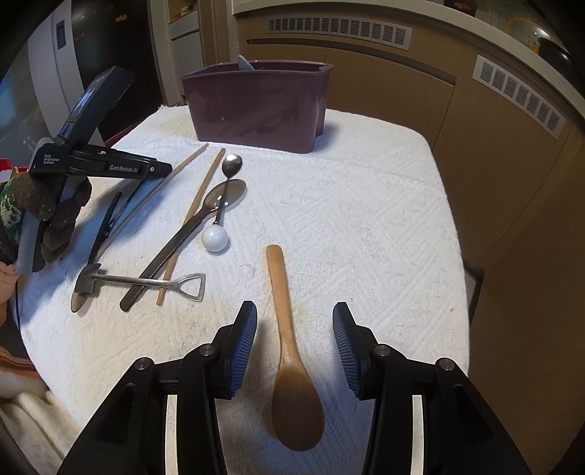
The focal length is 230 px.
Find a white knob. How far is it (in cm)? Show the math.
Pixel: (214, 238)
Edge pixels: (203, 244), (226, 232)
Span in the image = √((226 − 203)² + (244 − 232)²) = 26 px
Real span ≈ 2.1 cm
Depth = focal length × real span ÷ span in the image = 230 × 2.1 ÷ 26 = 18.6 cm
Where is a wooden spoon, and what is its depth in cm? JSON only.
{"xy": [297, 409], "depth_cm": 10.7}
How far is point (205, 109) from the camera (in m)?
0.239
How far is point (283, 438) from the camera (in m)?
0.096
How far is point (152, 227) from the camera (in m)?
0.193
